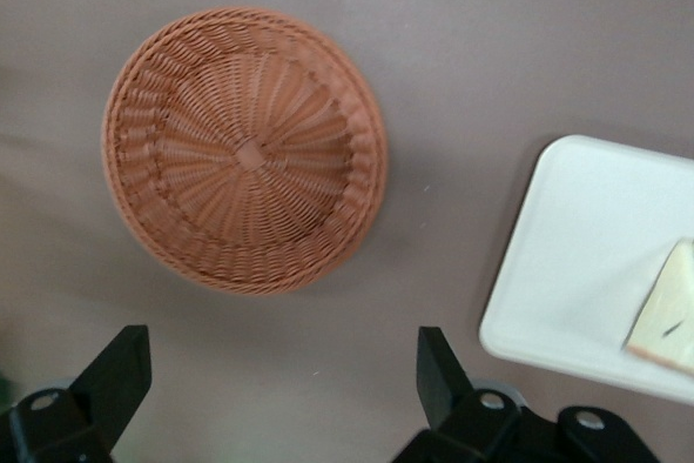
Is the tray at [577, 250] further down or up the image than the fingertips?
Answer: up
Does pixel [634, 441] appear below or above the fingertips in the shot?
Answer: below
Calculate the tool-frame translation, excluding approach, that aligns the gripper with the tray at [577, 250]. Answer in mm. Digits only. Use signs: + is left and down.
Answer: -296, 74
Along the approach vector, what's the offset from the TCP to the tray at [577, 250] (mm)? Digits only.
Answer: 328
